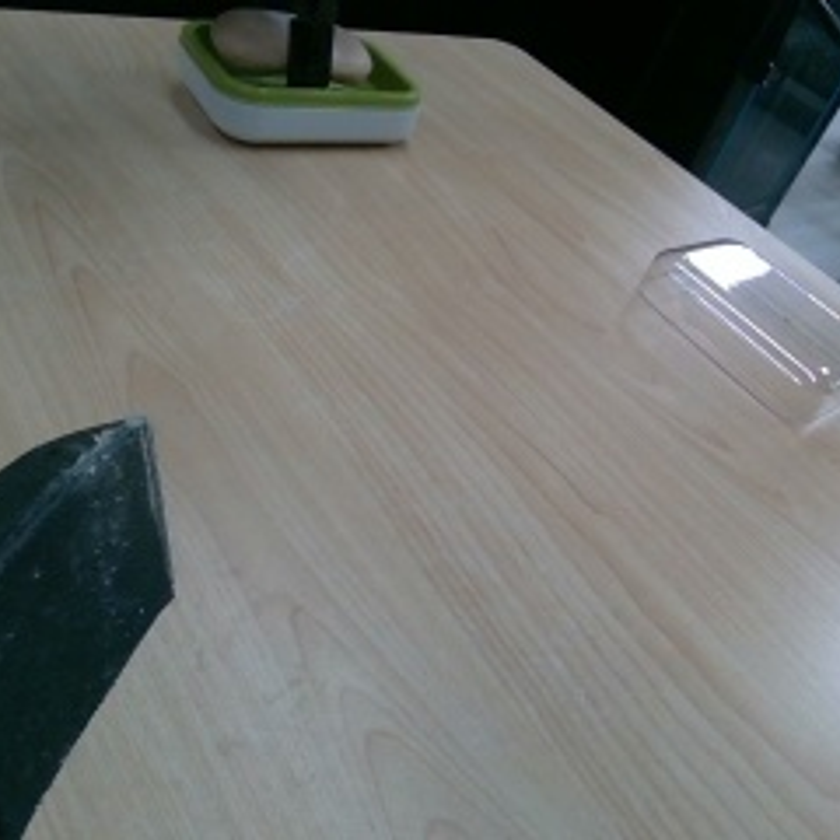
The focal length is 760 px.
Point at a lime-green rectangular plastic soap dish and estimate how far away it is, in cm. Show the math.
Location: (264, 113)
Endpoints: (182, 76), (418, 106)
Size in the image = √((418 - 182)² + (106 - 76)²) = 238 px
Actual size ≈ 13.7 cm
Distance from the camera = focal length · actual size / size in the image = 760 · 13.7 / 238 = 43.7 cm
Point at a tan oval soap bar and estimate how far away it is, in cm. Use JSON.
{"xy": [264, 50], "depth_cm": 44.0}
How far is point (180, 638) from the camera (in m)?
0.220
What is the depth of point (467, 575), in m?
0.266
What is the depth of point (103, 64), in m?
0.458
